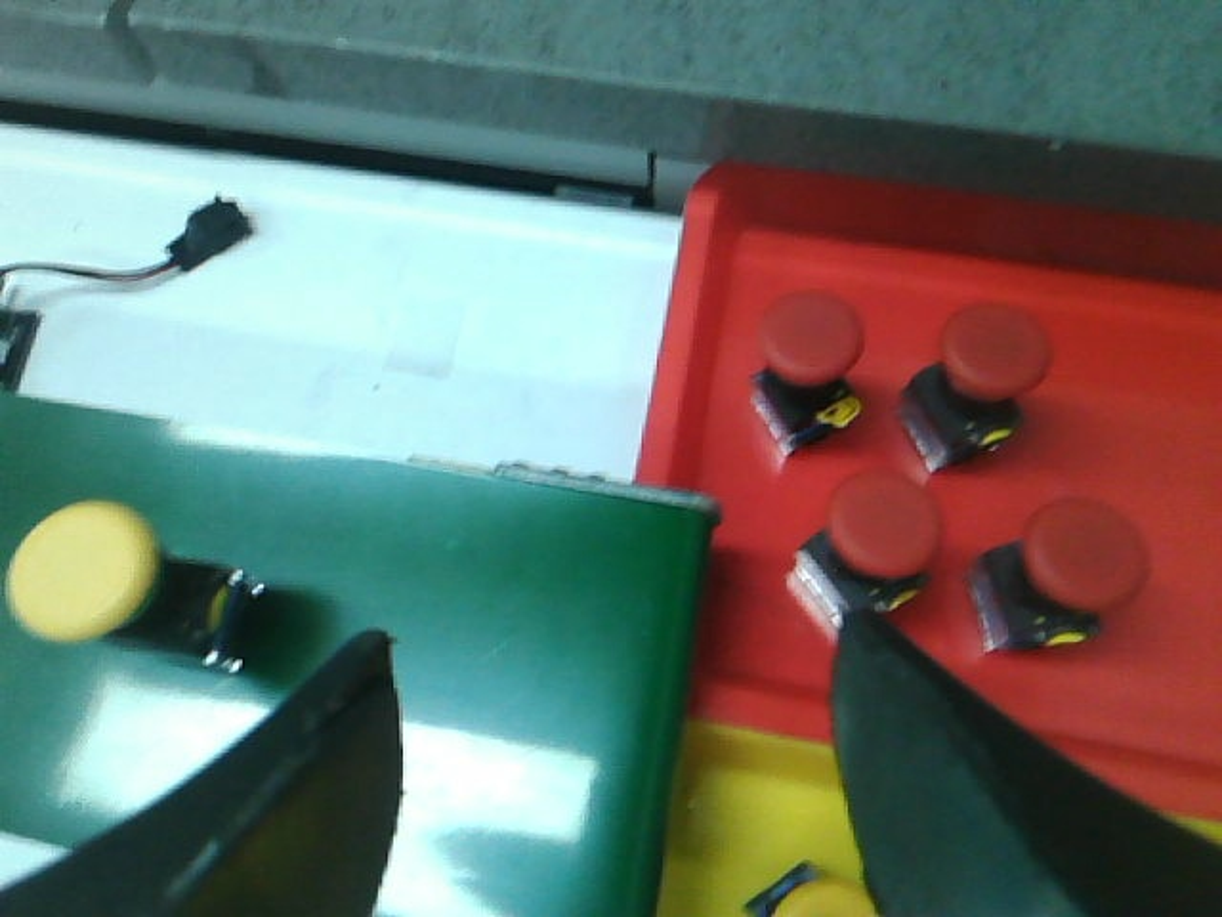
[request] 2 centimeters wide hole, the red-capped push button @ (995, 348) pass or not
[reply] no
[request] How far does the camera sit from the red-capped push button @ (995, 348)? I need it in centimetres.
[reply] approximately 33.0 centimeters
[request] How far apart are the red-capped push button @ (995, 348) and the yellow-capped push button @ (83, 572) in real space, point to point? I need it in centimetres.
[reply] approximately 29.6 centimeters
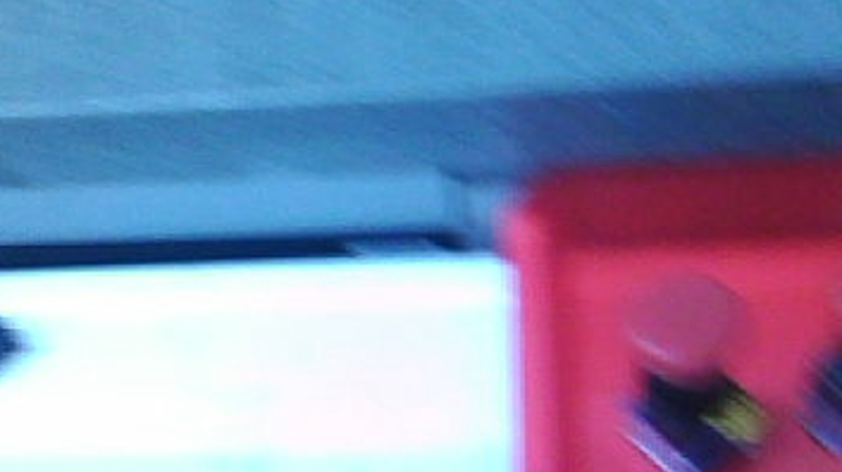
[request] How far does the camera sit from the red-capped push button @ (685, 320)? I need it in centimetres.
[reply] approximately 37.0 centimeters
